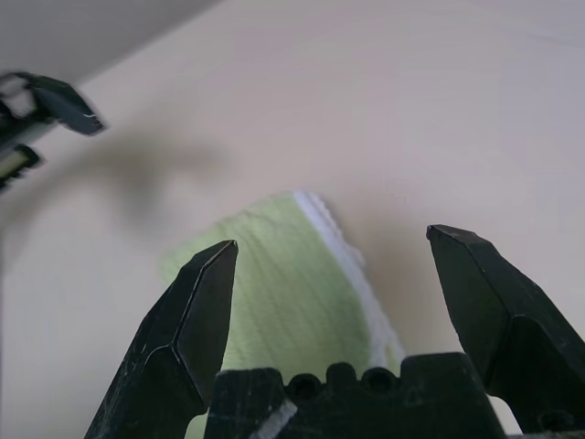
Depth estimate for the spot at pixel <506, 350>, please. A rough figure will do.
0.08 m
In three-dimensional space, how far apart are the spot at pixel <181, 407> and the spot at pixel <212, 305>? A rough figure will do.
0.03 m
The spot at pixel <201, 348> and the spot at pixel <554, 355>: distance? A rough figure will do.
0.07 m
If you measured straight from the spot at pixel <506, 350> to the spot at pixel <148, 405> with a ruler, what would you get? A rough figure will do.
0.08 m
